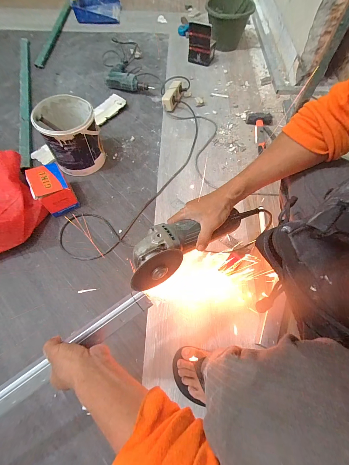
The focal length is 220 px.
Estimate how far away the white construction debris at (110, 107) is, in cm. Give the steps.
Edge pixels: (95, 122), (124, 99)
True size ≈ 16.5 cm
Size in pixels = √((124 - 95)² + (122 - 99)²) = 37 px
Distance = focal length · true size / size in pixels = 220 · 16.5 / 37 = 98.1 cm
